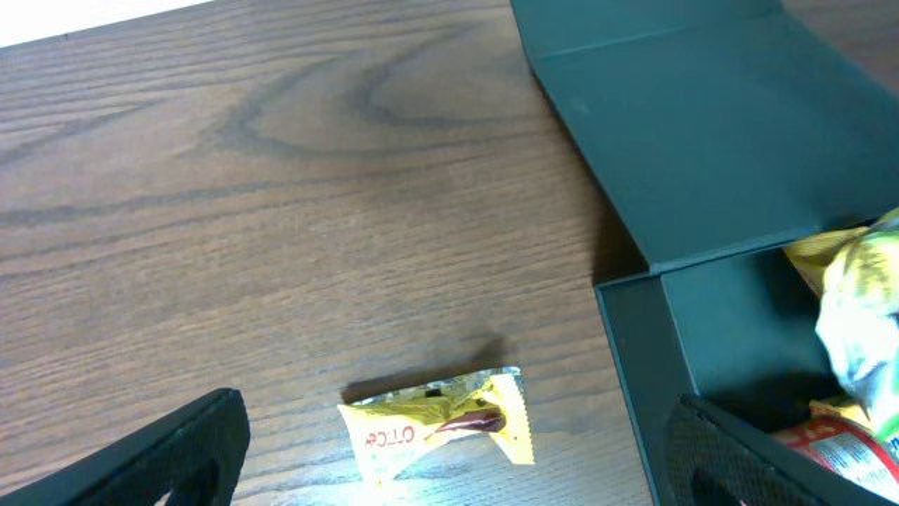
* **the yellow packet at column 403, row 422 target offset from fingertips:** Left: 2.6 centimetres, down: 12.2 centimetres and forward: 11.4 centimetres
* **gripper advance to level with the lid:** 20.6 centimetres
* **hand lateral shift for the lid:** Right: 17.0 centimetres
